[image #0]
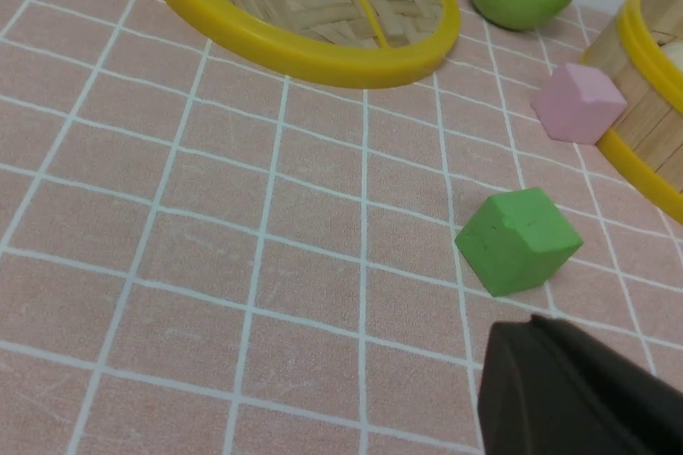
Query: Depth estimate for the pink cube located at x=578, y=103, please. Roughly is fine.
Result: 378 millimetres
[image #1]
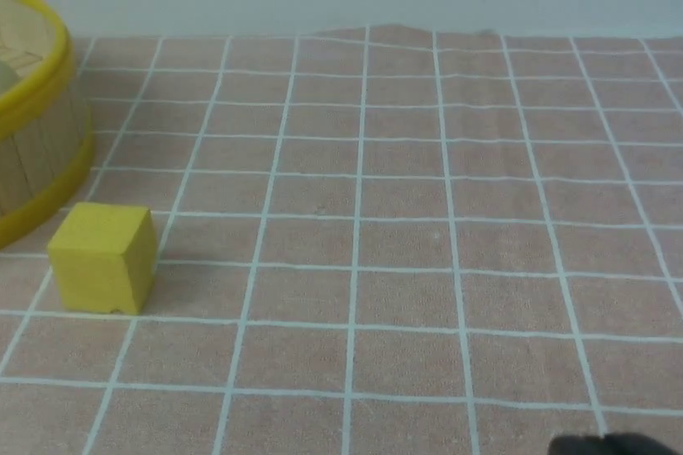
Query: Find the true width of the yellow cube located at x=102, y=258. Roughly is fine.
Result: 48 millimetres
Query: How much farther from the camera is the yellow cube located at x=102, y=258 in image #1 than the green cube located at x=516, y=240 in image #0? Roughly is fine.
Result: 46 millimetres
